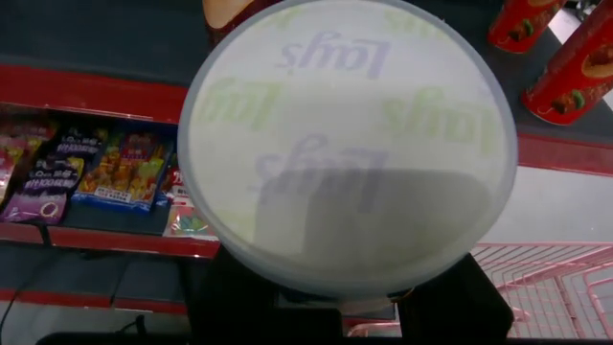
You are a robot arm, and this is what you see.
Question: What's the distance between the spot at pixel (x=42, y=296) and the spot at pixel (x=213, y=29)?
[A] 110 cm [B] 158 cm
Answer: [A] 110 cm

Question: Not the pixel distance, the real one: how far is the spot at pixel (x=71, y=142) from the spot at pixel (x=515, y=19)?
[A] 93 cm [B] 38 cm [C] 59 cm [D] 24 cm
Answer: [A] 93 cm

Question: Camera-to-spot at pixel (x=102, y=69) range?
[A] 33 cm [B] 49 cm [C] 108 cm [D] 72 cm
Answer: [A] 33 cm

Question: Estimate the camera's range to the spot at pixel (x=469, y=34).
[A] 183 cm [B] 94 cm [C] 48 cm [D] 358 cm
Answer: [C] 48 cm

Question: Estimate, in the real 3D scene, the distance from the spot at pixel (x=469, y=34) to the spot at pixel (x=102, y=69).
[A] 233 cm [B] 84 cm [C] 50 cm [D] 140 cm
Answer: [C] 50 cm

Question: Find how much deeper the spot at pixel (x=42, y=296) is than the spot at pixel (x=213, y=29) in this image.
[A] 238 cm [B] 448 cm [C] 127 cm [D] 68 cm
Answer: [D] 68 cm

Question: From the camera, how far is the spot at pixel (x=71, y=142)?
[A] 75 cm [B] 37 cm [C] 152 cm
Answer: [A] 75 cm

Question: Estimate the distance between the camera and the spot at pixel (x=205, y=35).
[A] 19 cm [B] 79 cm [C] 9 cm [D] 38 cm
Answer: [D] 38 cm

